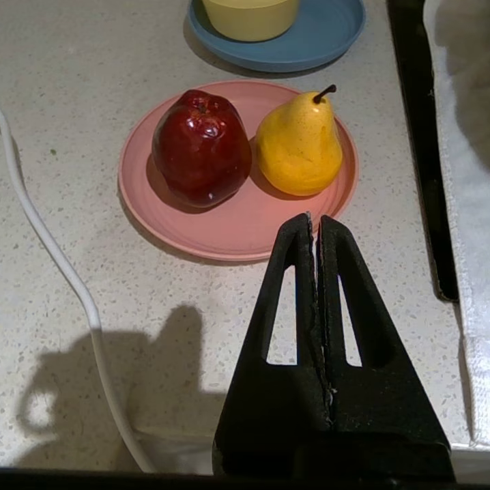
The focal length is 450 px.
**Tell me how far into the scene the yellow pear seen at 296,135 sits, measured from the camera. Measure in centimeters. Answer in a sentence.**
The yellow pear seen at 296,135 sits about 32.8 centimetres away.

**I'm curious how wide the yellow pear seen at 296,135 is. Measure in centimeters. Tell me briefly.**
Something like 6.3 centimetres.

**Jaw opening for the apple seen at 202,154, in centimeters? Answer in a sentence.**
My estimate is 7.1 centimetres.

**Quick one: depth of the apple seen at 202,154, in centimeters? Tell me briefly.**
Maybe 31.6 centimetres.

